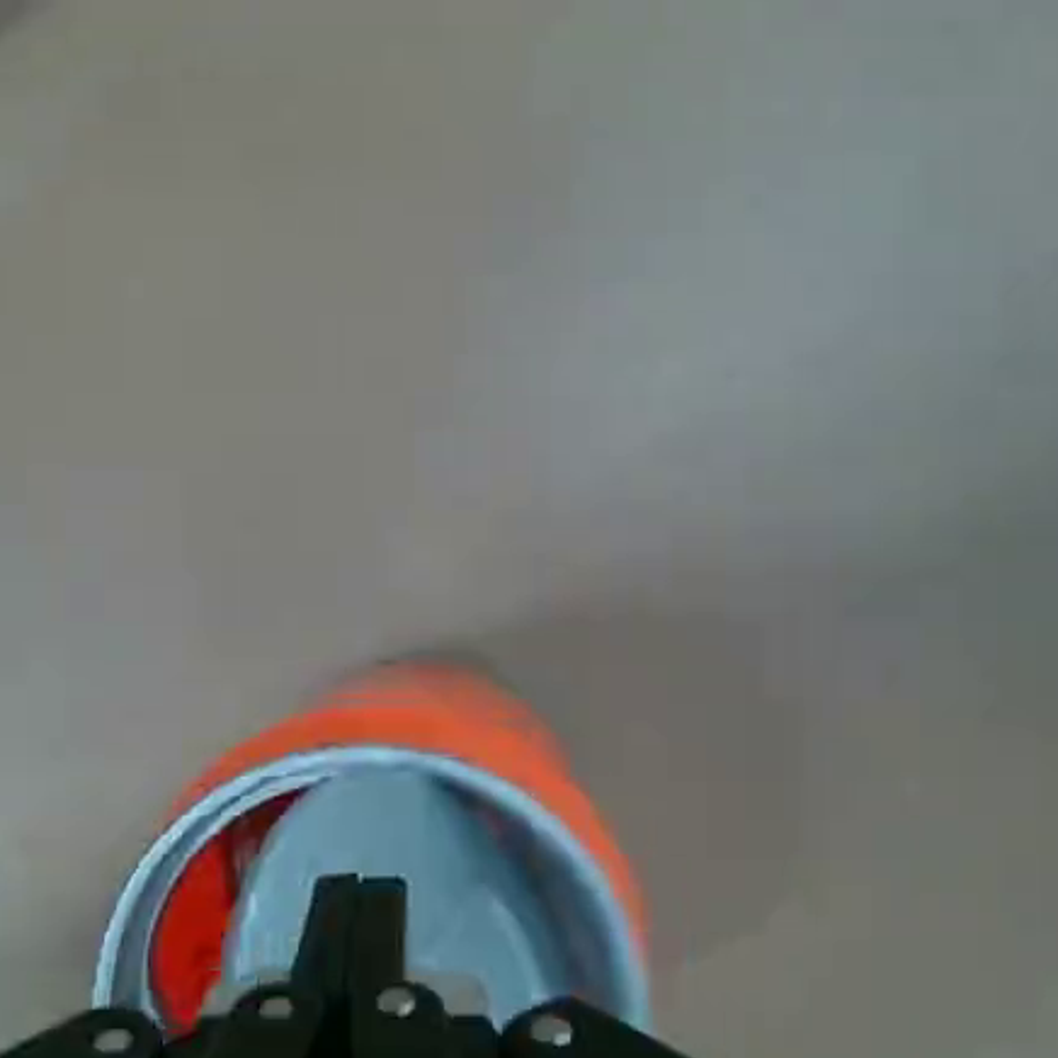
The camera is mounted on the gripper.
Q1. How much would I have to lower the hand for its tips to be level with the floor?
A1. 31.9 cm

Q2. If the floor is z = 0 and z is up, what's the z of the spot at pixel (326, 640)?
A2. 0.0 cm

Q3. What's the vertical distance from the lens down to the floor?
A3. 47.3 cm

